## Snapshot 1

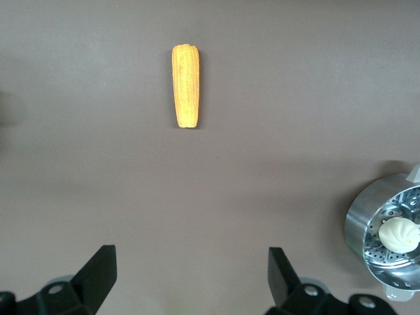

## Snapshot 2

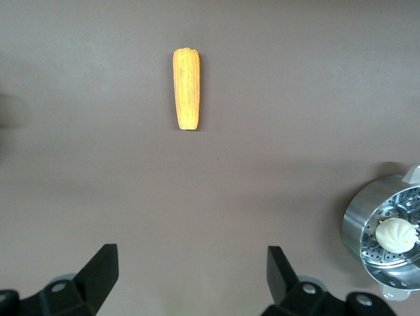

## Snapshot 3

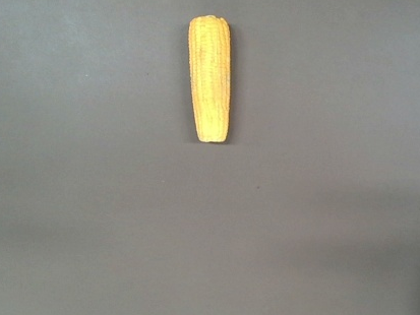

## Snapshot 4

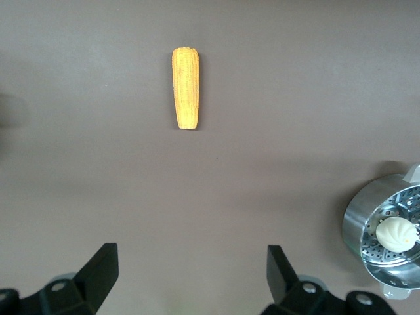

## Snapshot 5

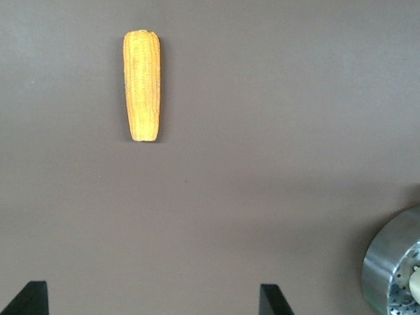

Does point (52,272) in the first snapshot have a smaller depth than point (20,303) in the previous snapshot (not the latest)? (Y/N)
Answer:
N
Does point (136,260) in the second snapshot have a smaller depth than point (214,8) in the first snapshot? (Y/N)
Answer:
N
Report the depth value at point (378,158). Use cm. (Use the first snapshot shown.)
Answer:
55.8
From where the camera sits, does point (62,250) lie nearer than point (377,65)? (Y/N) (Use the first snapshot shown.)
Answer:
N
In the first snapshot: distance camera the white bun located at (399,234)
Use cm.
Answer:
54.8
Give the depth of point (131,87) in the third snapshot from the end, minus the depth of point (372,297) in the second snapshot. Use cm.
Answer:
45.0
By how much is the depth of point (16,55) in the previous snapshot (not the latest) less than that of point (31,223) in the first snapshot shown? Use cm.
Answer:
8.4
